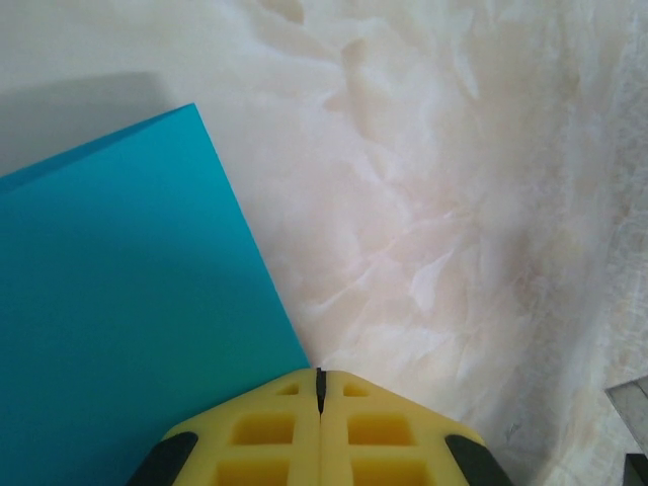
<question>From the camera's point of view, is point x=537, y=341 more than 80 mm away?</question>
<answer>Yep.</answer>
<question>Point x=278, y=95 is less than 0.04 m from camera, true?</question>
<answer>Nope.</answer>
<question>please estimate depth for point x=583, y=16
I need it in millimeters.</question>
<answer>169 mm.</answer>
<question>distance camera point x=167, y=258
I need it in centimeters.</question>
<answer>6.6 cm.</answer>
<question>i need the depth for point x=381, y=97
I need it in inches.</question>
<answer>3.9 in.</answer>
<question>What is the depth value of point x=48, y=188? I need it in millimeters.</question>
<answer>54 mm.</answer>
